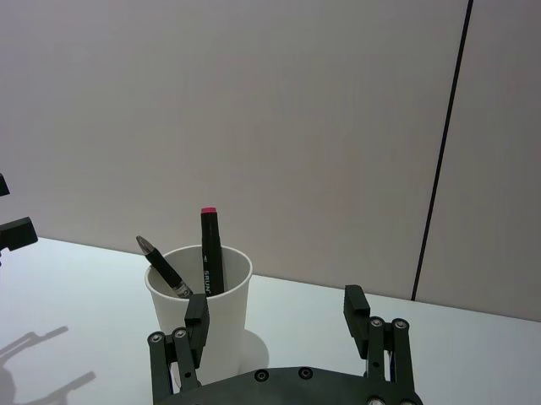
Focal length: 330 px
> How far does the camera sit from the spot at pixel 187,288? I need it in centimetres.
Roughly 28.5 cm.
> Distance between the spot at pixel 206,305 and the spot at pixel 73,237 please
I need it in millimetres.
Roughly 498 mm.
